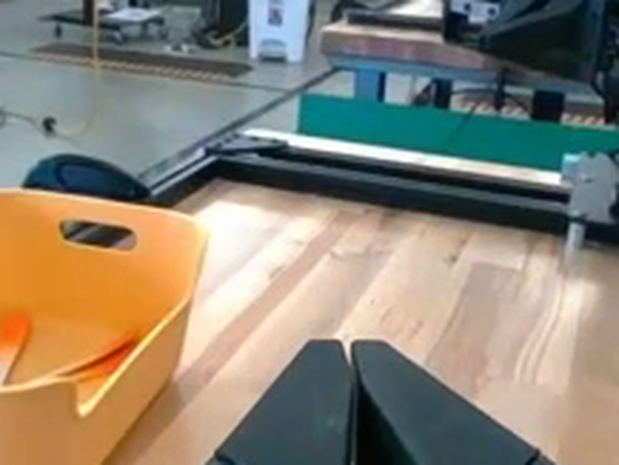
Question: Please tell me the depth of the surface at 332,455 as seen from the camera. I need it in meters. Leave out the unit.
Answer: 0.075

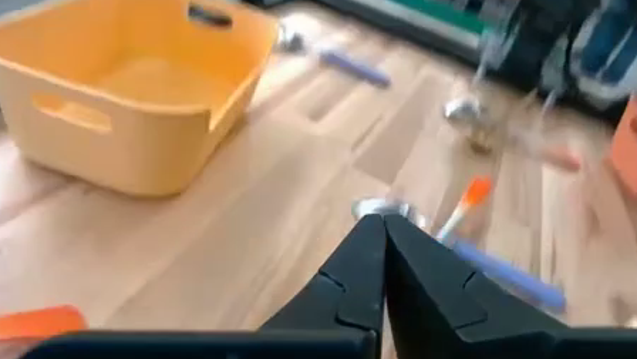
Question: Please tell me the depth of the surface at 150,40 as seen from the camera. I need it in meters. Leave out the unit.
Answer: 0.448

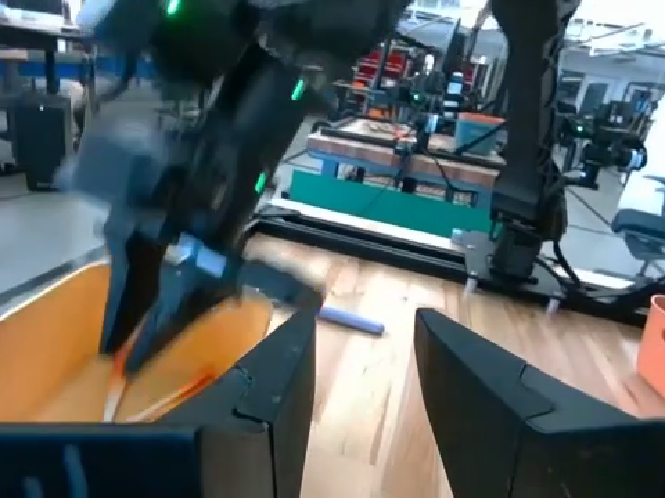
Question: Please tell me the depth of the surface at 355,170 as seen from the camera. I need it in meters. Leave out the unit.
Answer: 1.687

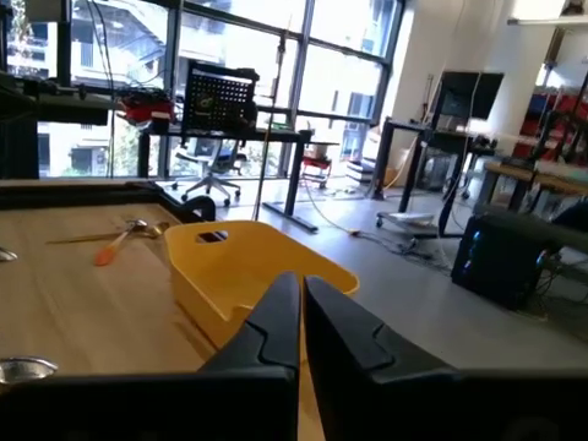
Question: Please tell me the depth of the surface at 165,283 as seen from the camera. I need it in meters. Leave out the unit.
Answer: 0.488

